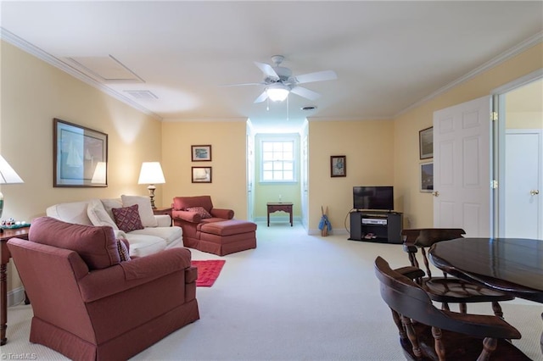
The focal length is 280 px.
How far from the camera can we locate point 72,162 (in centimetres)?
333

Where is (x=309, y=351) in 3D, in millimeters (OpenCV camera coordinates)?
(252, 1142, 1840)

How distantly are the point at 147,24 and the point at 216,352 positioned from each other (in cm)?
262

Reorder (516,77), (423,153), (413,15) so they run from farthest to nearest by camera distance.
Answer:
(423,153), (516,77), (413,15)

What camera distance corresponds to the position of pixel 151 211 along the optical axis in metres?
4.11

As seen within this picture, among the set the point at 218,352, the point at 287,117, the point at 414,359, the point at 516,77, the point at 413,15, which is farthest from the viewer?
the point at 287,117

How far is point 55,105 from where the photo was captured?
307 cm

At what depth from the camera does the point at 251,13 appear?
7.23 ft

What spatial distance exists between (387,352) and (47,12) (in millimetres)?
3551

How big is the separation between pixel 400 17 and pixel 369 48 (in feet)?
1.76

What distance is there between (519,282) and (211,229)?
3.84 meters

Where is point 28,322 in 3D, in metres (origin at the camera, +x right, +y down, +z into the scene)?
(-1.97, 1.15, 2.23)

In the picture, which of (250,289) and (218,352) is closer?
(218,352)

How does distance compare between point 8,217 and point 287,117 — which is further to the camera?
point 287,117

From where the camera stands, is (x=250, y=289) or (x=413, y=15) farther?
(x=250, y=289)

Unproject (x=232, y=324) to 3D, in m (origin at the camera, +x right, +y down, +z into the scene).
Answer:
(-0.31, 1.15, 2.20)

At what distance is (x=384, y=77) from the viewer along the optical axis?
11.9ft

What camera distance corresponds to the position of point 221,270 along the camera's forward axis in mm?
3512

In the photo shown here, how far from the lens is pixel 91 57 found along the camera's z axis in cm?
295

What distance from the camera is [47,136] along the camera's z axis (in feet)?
9.71

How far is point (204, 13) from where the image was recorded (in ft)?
7.17

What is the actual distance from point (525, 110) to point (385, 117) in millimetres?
2212

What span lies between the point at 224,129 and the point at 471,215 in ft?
14.8
